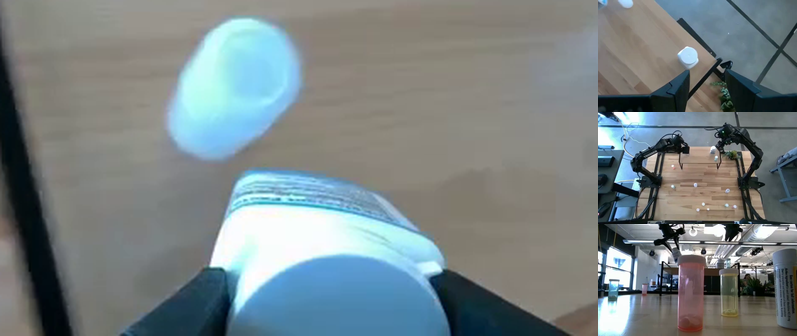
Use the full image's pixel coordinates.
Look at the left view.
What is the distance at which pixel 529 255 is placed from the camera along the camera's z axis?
264 mm

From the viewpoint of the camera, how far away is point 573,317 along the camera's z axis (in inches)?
17.87

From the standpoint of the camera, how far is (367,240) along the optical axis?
3.70 inches

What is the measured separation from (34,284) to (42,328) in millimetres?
13

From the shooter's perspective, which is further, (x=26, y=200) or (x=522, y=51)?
(x=522, y=51)

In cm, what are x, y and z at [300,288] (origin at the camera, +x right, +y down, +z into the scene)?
(0.0, 1.9, 8.8)

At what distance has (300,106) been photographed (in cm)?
23.6

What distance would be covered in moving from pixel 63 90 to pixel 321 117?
10.4 centimetres

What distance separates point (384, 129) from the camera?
0.248 metres

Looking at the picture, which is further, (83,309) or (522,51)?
(522,51)

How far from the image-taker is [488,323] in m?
0.081

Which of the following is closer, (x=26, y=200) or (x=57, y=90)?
(x=26, y=200)

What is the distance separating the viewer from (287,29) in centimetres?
24.1

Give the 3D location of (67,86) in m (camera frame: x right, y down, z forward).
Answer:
(-0.087, -0.030, 0.205)

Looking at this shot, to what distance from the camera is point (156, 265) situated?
20.4 cm

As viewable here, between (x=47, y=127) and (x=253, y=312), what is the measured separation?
0.146 metres

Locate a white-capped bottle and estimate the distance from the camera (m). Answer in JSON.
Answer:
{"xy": [329, 315], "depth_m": 0.088}

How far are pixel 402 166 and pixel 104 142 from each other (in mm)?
128
